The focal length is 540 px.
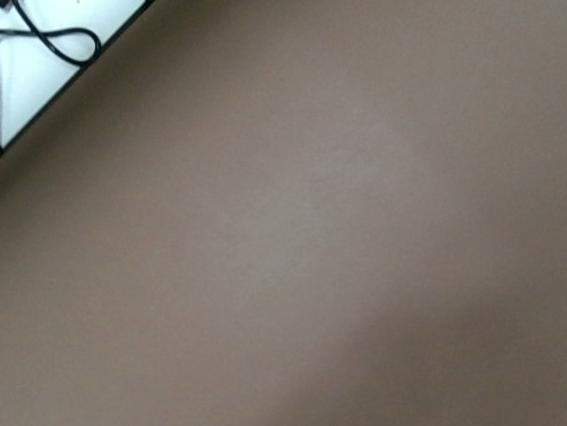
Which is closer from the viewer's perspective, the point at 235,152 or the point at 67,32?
the point at 235,152

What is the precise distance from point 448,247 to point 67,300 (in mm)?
380

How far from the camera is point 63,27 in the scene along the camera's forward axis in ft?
1.92

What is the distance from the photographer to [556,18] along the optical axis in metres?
0.51

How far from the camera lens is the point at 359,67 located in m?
0.53

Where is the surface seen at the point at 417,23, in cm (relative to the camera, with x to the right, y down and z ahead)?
(12.9, -18.1, 52.9)

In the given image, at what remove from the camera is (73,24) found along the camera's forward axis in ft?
1.92

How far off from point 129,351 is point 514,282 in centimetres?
37.7

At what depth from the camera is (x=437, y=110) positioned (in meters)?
0.52

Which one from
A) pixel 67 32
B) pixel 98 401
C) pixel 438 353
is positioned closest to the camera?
pixel 438 353

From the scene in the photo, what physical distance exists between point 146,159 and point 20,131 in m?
0.15

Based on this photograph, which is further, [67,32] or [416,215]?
[67,32]

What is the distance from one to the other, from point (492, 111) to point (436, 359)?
238mm

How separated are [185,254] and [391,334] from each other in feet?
0.70

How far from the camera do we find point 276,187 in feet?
1.74

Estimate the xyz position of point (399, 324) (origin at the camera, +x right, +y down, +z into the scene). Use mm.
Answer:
(110, 105, 505)

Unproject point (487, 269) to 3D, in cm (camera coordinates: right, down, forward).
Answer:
(19.0, 5.3, 50.0)

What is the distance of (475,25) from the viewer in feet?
1.71

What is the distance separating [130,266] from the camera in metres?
0.54

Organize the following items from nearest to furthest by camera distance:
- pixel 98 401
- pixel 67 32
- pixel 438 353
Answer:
pixel 438 353 → pixel 98 401 → pixel 67 32

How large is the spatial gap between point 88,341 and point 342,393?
10.15 inches

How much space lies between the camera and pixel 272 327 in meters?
0.52

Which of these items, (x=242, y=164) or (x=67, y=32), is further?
(x=67, y=32)
